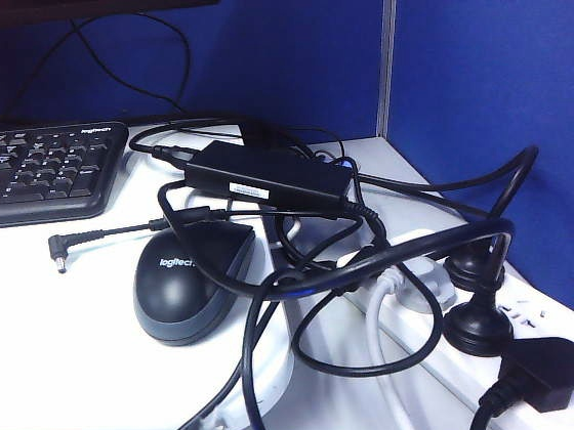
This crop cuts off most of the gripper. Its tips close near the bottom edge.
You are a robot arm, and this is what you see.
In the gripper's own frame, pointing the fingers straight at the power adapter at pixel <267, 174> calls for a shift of 15 mm to the right and 64 mm down.
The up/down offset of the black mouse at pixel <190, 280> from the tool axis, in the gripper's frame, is 60 mm down.
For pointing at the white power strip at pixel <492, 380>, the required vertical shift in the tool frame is down.
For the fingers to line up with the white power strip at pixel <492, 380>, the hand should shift 129 mm to the right.
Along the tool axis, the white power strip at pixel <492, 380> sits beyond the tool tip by 108 mm.
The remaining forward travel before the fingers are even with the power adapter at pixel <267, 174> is 281 mm.
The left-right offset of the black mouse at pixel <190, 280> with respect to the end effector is 26 mm to the left.
